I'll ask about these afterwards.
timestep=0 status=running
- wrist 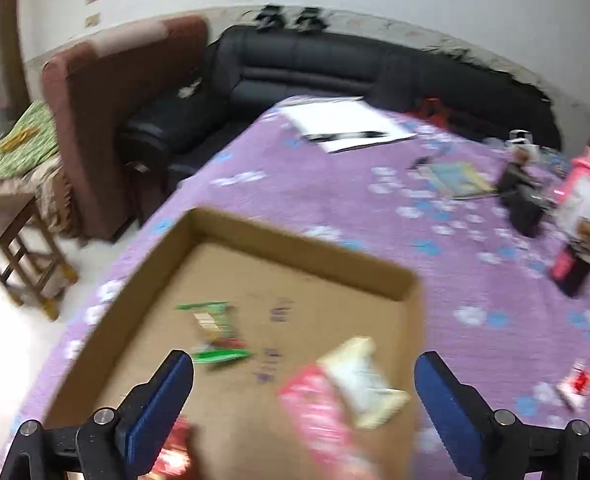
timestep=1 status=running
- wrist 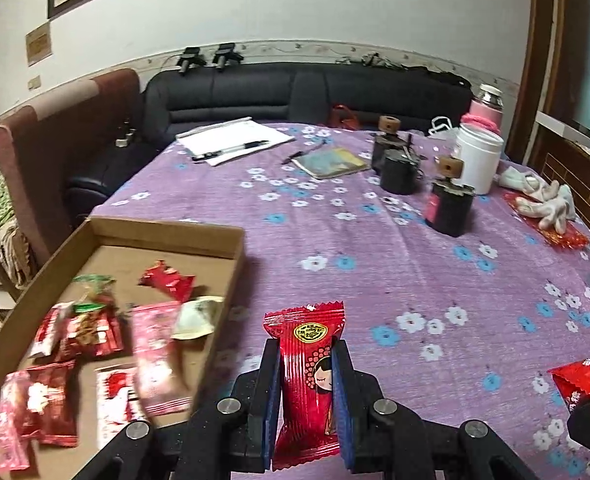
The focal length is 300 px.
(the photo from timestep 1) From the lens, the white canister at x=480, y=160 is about 414 mm away.
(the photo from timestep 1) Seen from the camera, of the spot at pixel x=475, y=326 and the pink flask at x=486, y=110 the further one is the pink flask at x=486, y=110.
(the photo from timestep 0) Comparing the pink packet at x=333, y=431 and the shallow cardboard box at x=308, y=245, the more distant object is the shallow cardboard box.
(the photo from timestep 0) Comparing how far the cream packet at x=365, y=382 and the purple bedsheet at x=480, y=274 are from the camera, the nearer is the cream packet.
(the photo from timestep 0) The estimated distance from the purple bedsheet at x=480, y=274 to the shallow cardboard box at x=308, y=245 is 191 mm.
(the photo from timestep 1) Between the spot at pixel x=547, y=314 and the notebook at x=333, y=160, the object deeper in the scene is the notebook at x=333, y=160.
